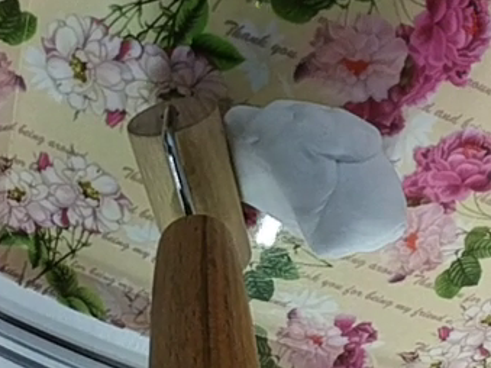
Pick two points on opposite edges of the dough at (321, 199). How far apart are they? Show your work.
True span ≈ 5.1 cm
Endpoints: (304, 101), (332, 257)
Apparent span = √((332 − 304)² + (257 − 101)²) = 158 px
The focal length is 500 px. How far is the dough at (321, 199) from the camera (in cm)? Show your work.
Distance = focal length × true span / apparent span = 500 × 5.1 / 158 = 16.1 cm
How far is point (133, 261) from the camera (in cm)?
21.1
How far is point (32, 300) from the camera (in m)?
0.240
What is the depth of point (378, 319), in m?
0.202
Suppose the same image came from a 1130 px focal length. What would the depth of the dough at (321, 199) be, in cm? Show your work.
Distance = focal length × true span / apparent span = 1130 × 5.1 / 158 = 36.5 cm
